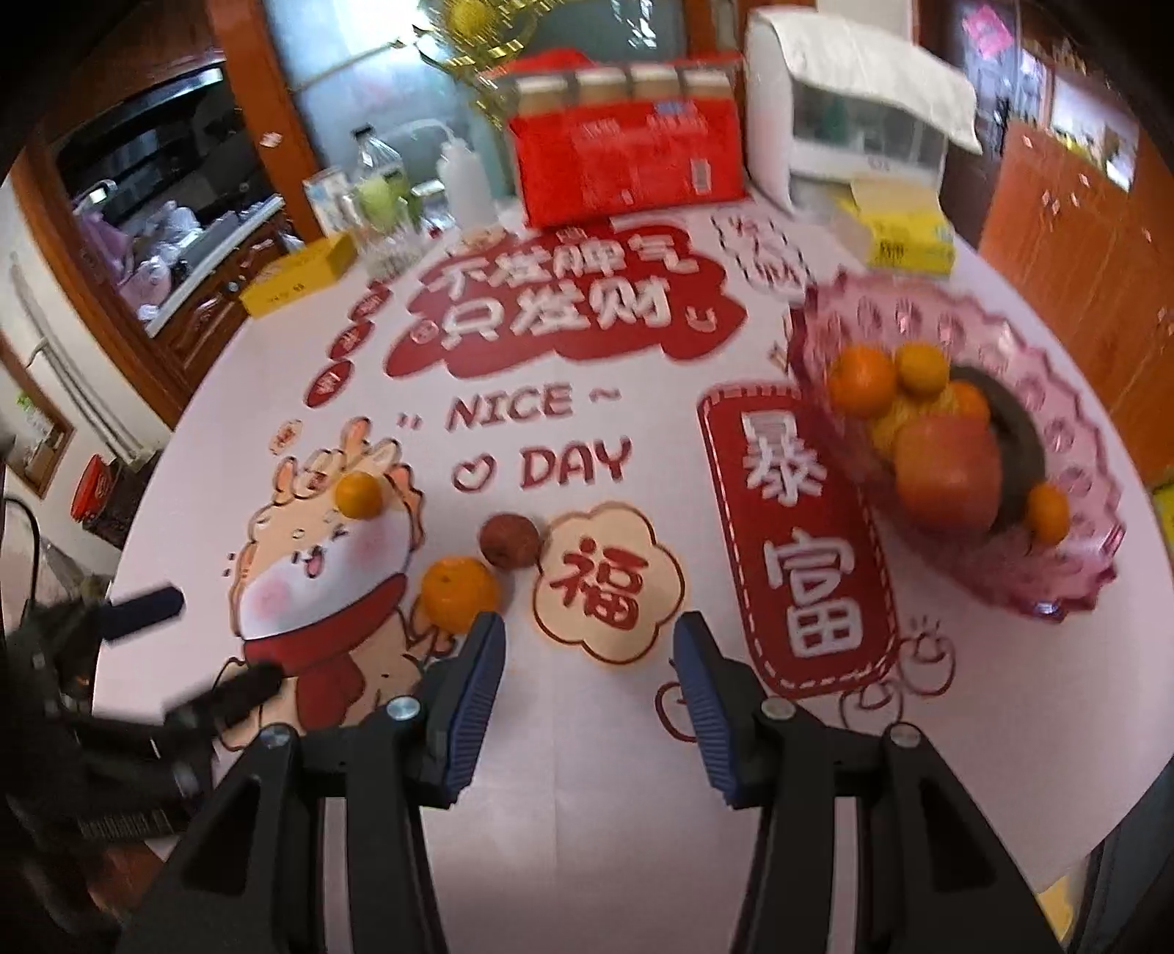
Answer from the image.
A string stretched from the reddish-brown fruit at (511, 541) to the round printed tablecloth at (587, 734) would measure 10.3 centimetres.
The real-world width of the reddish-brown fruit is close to 3.2 centimetres.
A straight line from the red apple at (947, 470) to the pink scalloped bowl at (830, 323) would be 13.8 centimetres long.
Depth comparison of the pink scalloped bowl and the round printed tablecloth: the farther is the pink scalloped bowl.
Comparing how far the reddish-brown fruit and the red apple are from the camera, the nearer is the red apple.
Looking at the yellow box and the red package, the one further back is the yellow box.
